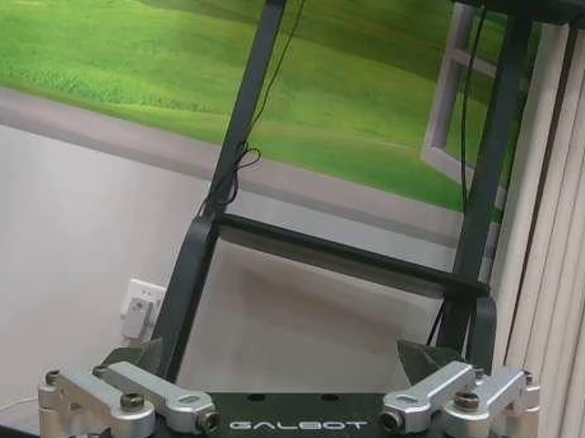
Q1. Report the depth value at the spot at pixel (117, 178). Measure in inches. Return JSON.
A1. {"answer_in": 42.8}

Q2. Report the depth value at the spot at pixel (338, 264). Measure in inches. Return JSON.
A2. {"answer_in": 35.8}

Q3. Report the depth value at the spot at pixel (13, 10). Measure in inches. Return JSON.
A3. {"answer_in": 43.9}

